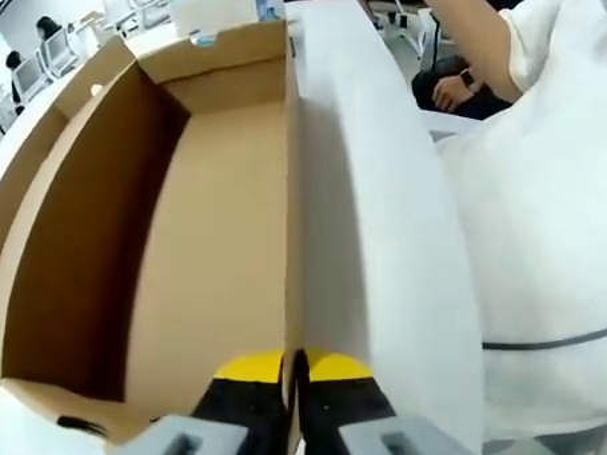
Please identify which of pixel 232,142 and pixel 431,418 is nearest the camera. pixel 431,418
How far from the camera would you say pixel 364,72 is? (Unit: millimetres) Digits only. 287
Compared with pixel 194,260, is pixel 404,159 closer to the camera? no
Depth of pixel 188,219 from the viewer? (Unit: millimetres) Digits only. 205
